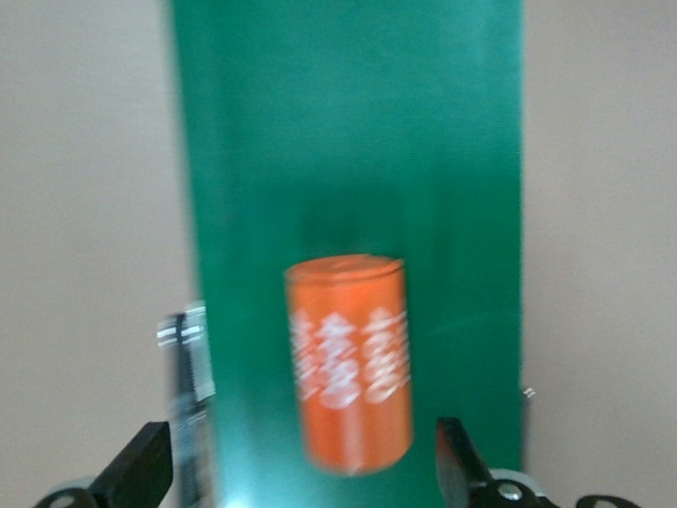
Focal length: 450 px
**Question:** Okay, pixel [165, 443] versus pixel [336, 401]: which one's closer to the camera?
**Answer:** pixel [165, 443]

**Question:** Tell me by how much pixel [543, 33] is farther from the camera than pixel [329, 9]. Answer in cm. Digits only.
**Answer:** 7.1

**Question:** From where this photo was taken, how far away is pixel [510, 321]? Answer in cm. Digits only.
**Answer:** 20.8

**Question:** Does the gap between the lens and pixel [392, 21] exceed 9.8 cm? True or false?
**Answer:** true

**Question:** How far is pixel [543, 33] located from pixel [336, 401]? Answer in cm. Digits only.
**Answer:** 23.6

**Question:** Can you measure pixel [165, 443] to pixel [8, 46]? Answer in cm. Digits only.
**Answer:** 24.7

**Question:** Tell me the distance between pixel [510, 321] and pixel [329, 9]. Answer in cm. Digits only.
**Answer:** 15.9

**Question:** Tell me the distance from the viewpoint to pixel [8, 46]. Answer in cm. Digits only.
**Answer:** 25.3

